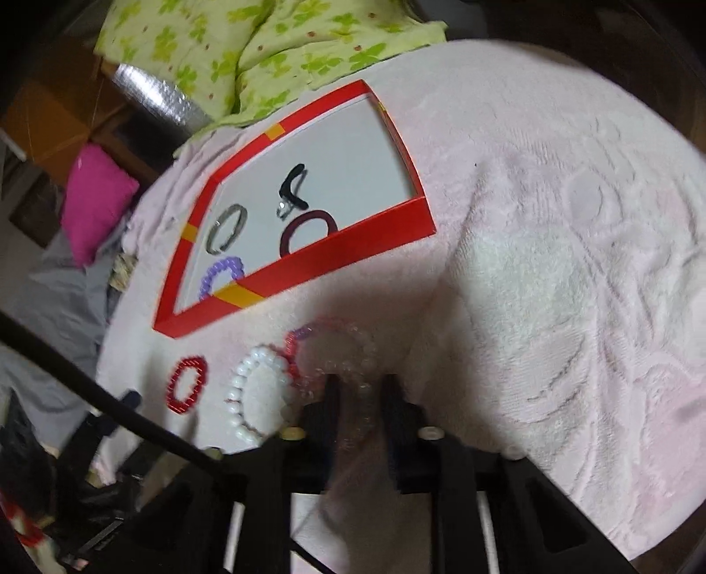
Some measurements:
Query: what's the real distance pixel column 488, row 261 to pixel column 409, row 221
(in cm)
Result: 4.7 cm.
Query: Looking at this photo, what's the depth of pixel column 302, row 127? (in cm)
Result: 29.4 cm.
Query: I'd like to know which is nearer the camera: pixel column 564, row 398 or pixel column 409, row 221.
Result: Pixel column 564, row 398.
